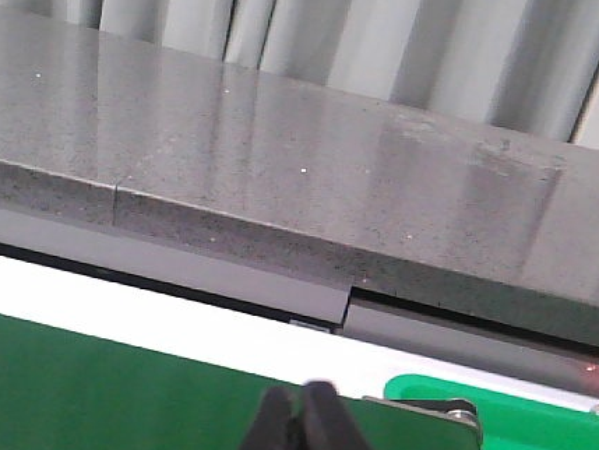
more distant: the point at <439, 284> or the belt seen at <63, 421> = point at <439, 284>
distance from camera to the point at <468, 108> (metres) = 1.161
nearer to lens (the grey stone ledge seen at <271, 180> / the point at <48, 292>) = point at <48, 292>
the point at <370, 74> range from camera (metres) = 1.153
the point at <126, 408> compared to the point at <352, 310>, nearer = point at <126, 408>
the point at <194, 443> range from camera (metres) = 0.374
